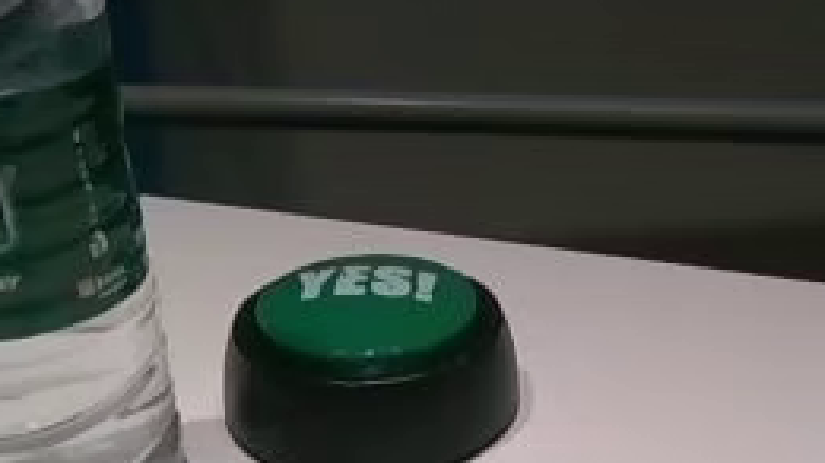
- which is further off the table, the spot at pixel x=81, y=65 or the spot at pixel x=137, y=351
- the spot at pixel x=81, y=65
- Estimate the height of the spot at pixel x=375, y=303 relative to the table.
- 3.7 cm
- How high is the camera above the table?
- 19.6 cm
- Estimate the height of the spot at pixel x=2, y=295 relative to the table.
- 7.7 cm
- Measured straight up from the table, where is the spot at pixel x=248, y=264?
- 0.0 cm
